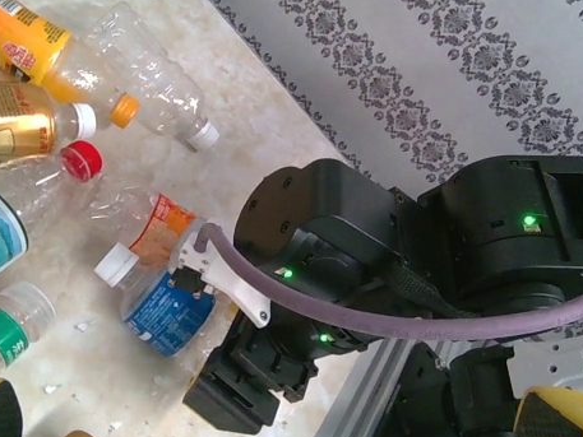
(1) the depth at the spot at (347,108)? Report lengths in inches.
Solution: 29.7 inches
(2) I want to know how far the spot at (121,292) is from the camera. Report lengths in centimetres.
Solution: 41.0 centimetres
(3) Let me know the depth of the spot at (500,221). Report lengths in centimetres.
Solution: 23.7 centimetres
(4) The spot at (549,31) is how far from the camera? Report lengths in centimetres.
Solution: 59.2 centimetres
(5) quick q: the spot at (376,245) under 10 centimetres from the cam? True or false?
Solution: false
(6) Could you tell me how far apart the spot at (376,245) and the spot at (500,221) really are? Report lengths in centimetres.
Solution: 5.8 centimetres
